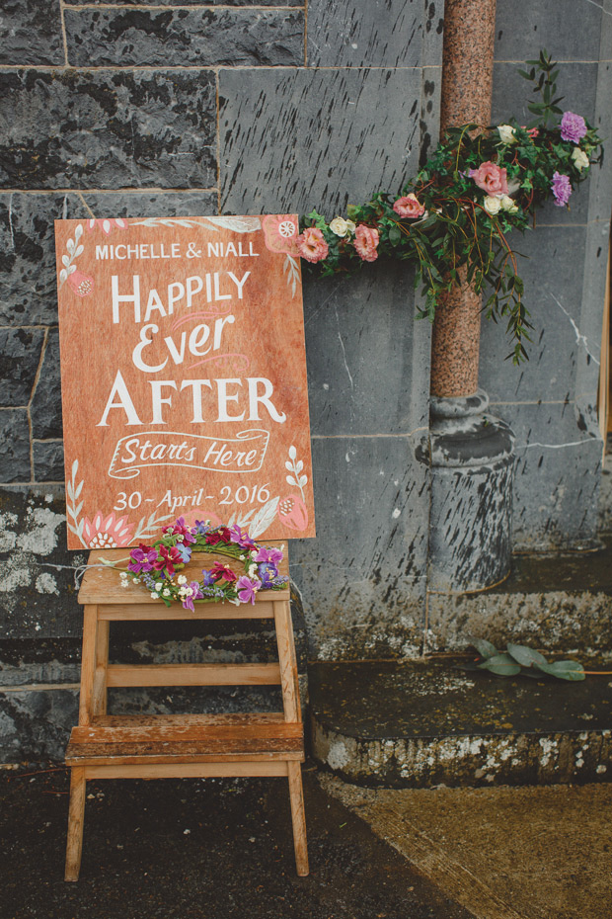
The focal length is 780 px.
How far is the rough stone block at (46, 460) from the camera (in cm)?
257.2
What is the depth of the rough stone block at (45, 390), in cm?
254.3
